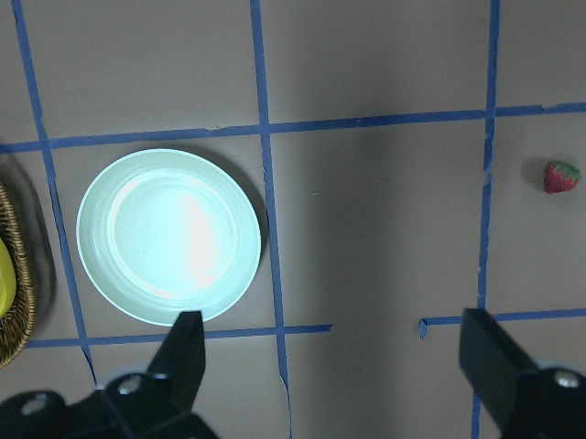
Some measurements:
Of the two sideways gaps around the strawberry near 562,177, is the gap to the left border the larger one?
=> yes
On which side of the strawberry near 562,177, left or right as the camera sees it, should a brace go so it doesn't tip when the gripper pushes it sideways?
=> right
